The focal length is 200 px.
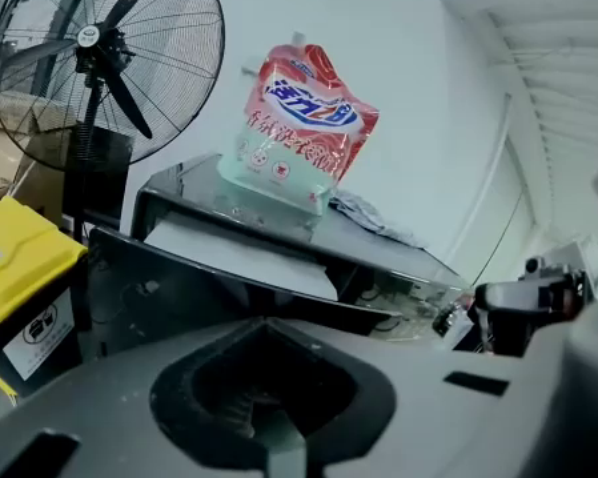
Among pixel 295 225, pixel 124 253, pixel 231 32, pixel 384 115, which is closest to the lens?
pixel 124 253

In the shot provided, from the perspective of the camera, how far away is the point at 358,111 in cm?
28.4

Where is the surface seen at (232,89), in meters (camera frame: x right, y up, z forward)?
(-0.261, 0.626, 0.672)

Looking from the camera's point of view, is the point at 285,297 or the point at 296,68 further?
the point at 296,68

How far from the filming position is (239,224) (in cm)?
15.1

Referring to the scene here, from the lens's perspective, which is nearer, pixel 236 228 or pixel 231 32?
pixel 236 228

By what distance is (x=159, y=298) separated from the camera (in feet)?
0.322

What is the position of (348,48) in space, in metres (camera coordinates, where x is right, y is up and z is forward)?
(0.273, 0.880, 0.712)

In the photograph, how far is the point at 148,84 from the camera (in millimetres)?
419

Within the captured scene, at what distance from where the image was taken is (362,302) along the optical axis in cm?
21.6

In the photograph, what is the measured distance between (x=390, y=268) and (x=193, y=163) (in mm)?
319

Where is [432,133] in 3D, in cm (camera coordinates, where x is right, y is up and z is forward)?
(83.9, 61.2, 105.2)

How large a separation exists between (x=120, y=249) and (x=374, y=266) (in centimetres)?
21.2

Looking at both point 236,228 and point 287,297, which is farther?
point 236,228

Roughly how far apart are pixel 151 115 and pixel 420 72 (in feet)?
4.441

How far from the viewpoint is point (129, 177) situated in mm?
676

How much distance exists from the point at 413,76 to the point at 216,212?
1328 mm

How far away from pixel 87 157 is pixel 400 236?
3.219ft

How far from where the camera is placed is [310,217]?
26.8 cm

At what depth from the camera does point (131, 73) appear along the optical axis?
376 millimetres

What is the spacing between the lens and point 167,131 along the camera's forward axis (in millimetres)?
478

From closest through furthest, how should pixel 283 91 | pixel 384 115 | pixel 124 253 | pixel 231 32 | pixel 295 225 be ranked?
pixel 124 253, pixel 295 225, pixel 283 91, pixel 231 32, pixel 384 115

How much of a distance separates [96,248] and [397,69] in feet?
4.353
